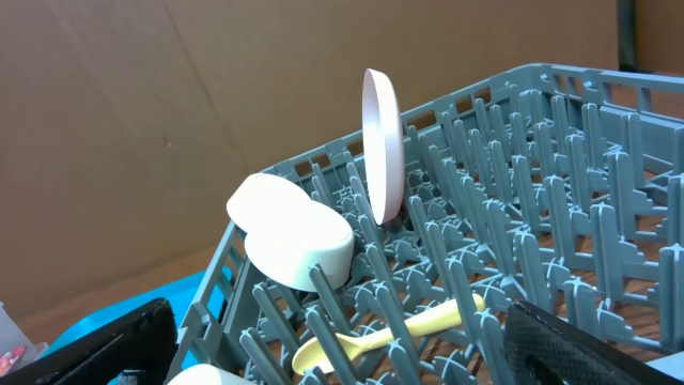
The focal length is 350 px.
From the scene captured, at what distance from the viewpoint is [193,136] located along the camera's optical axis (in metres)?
0.59

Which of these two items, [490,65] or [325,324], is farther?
[490,65]

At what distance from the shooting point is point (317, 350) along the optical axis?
283mm

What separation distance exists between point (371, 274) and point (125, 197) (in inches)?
19.33

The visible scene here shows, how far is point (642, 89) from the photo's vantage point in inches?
14.10

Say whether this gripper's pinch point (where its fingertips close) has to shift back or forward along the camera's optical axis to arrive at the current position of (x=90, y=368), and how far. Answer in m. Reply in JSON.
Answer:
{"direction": "back", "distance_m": 0.031}

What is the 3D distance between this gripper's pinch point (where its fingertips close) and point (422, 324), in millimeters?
203

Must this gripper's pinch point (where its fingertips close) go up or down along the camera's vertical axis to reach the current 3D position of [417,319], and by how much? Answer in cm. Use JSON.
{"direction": "down", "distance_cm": 6.7}

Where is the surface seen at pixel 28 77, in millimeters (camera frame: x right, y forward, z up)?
(-482, 533, 176)

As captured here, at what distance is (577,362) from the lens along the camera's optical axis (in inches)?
2.64

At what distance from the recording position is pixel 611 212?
9.01 inches

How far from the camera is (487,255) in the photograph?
0.34 metres

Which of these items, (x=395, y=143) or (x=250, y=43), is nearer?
(x=395, y=143)

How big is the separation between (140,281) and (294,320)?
427 millimetres

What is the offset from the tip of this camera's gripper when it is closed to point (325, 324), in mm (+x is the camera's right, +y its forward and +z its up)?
(-10, 167, -66)

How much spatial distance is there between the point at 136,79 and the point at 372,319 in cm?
50.8

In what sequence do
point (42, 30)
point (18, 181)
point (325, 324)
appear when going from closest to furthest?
point (325, 324) < point (42, 30) < point (18, 181)

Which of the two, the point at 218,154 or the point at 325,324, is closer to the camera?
the point at 325,324

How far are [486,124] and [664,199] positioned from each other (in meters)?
0.26

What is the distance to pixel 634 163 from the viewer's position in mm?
367

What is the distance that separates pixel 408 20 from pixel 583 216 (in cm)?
37.8

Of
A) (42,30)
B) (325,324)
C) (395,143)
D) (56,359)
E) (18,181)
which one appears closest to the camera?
(56,359)

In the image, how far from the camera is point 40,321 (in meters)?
0.68

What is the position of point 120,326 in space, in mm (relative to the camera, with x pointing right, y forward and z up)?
(-47, 74, -29)

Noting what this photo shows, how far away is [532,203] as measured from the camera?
1.142 ft

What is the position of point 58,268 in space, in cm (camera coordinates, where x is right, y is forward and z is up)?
(-55.7, 68.1, -15.4)

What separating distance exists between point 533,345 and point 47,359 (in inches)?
3.96
